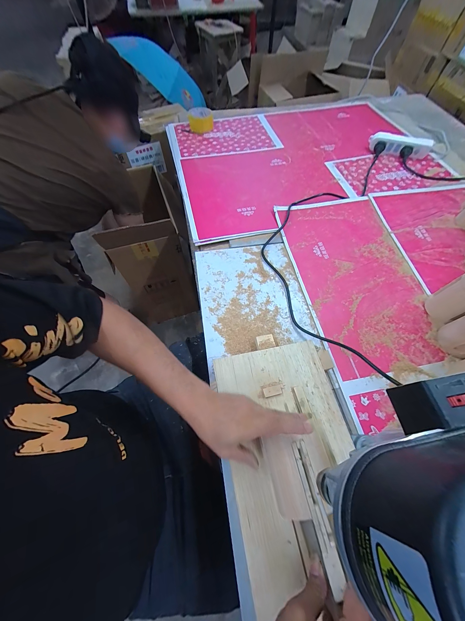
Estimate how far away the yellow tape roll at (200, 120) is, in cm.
89.7
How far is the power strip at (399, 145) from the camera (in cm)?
80.5
